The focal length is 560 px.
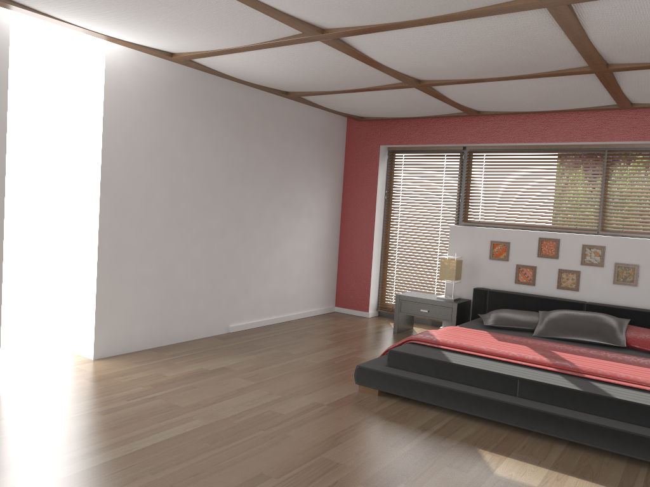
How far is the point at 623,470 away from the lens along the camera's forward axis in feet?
9.81

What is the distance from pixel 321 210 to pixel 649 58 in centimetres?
390

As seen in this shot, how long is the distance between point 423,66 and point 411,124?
2584mm

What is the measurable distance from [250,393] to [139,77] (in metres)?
2.64

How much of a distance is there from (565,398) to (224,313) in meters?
3.27

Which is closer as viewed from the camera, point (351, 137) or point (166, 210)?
point (166, 210)

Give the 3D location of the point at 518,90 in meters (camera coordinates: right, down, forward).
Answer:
(1.56, -1.23, 4.55)

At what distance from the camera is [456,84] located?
4618mm

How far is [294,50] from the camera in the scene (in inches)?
153

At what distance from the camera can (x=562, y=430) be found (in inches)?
127

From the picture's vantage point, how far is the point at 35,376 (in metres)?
3.91

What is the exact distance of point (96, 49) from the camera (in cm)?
432

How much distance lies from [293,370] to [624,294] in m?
3.17

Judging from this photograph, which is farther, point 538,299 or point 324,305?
point 324,305

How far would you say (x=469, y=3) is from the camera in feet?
9.33

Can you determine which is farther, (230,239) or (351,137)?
(351,137)

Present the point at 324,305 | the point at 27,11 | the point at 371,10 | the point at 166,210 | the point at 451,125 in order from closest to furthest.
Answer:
1. the point at 371,10
2. the point at 27,11
3. the point at 166,210
4. the point at 451,125
5. the point at 324,305

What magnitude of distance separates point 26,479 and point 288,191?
4.15 metres

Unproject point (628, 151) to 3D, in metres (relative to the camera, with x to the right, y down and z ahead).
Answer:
(2.94, -0.89, 5.44)

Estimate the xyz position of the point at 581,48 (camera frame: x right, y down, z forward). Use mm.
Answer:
(1568, -1192, 3437)

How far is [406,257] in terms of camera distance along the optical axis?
268 inches

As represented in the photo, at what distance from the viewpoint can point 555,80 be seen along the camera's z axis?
13.9 ft

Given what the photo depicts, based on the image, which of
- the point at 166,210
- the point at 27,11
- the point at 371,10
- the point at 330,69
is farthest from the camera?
the point at 166,210
